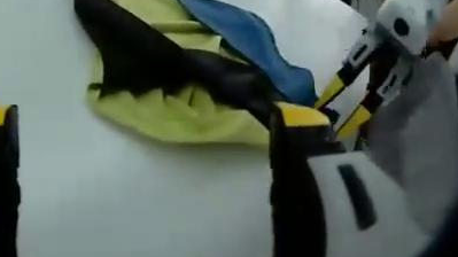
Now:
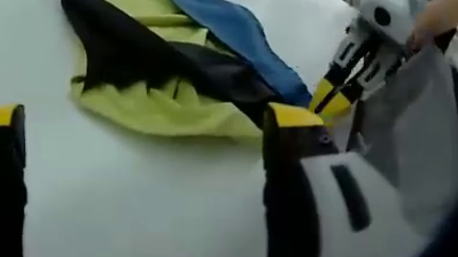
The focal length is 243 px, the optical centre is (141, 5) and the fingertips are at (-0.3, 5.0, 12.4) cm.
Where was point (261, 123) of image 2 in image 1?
[268, 123]
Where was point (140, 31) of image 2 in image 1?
[156, 38]
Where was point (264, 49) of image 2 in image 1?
[275, 56]
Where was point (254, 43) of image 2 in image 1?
[265, 50]
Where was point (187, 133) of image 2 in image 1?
[204, 141]
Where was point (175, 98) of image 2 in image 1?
[191, 105]
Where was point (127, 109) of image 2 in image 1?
[145, 116]
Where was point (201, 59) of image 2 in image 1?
[216, 66]
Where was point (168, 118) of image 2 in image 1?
[185, 126]
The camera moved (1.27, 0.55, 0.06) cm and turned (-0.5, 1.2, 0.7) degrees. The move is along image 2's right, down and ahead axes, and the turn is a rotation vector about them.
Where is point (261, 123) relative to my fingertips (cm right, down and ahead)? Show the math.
Match in image 1: (268, 123)
Lens distortion: too large to triangulate
Depth ≈ 20.8 cm
Right of the camera ≈ 12.5 cm
Down from the camera ≈ 12.3 cm
Offset = (right, down, depth) - fingertips = (12.5, 12.3, 20.8) - (-0.3, 5.0, 12.4) = (12.8, 7.3, 8.4) cm
Between the fingers? no
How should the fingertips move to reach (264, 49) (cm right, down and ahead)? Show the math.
Match in image 1: (275, 56)
Lens distortion: too large to triangulate
Depth ≈ 30.6 cm
Right of the camera ≈ 17.4 cm
Down from the camera ≈ 6.3 cm
Offset = (right, down, depth) - fingertips = (17.4, 6.3, 30.6) - (-0.3, 5.0, 12.4) = (17.7, 1.3, 18.2) cm
Between the fingers? no
